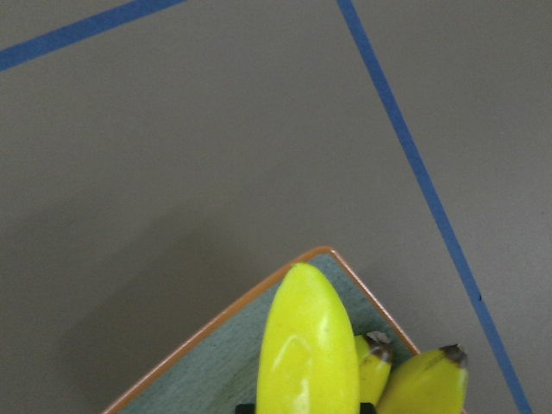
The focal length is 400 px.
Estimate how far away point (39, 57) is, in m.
0.223
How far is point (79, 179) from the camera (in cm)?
22.9
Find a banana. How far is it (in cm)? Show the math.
Location: (307, 362)
Edge pixels: (263, 338), (353, 338)
Size in the image = 353 - 263 = 90 px
Actual size ≈ 3.5 cm
Depth = focal length · actual size / size in the image = 400 · 3.5 / 90 = 15.6 cm
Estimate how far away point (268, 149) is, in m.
0.256
